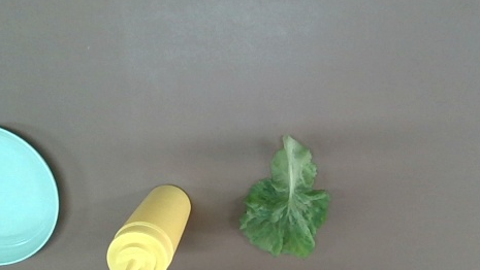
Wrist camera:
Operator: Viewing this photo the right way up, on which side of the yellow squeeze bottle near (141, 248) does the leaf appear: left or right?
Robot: right
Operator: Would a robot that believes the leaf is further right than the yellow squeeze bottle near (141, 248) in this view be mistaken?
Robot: no
